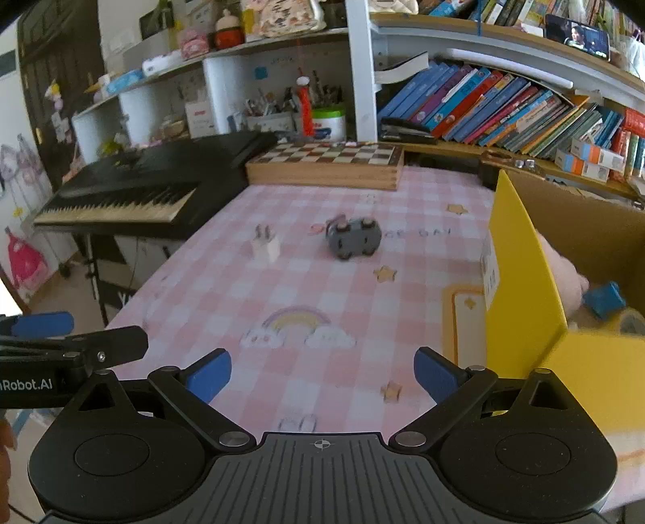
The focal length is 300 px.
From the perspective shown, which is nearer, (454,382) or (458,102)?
(454,382)

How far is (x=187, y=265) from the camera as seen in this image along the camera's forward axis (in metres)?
0.37

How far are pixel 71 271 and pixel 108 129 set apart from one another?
143.5 cm

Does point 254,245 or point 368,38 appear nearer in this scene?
point 254,245

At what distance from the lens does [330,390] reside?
8.80 inches

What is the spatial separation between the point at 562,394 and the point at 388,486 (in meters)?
0.06

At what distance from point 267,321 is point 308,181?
0.32 meters

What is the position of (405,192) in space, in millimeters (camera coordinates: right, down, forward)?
(136, -145, 479)

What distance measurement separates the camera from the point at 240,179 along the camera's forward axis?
54.8 cm

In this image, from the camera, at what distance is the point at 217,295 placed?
1.051 ft

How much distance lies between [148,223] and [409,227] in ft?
1.49

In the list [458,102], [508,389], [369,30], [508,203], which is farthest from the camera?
[458,102]

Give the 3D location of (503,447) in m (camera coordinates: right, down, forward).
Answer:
(0.036, 0.034, 0.045)

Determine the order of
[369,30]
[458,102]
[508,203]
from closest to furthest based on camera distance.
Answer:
[508,203], [369,30], [458,102]

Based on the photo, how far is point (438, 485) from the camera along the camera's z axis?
40 mm

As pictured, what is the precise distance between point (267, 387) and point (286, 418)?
0.107 ft

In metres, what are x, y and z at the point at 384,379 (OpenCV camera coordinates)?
(0.048, 0.080, 0.227)

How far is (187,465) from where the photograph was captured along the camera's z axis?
44mm

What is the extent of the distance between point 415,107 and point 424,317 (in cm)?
52.7

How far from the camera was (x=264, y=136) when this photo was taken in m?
0.63

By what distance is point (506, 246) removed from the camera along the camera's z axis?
0.22 m

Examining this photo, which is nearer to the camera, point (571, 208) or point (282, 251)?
point (571, 208)

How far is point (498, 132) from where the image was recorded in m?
0.54
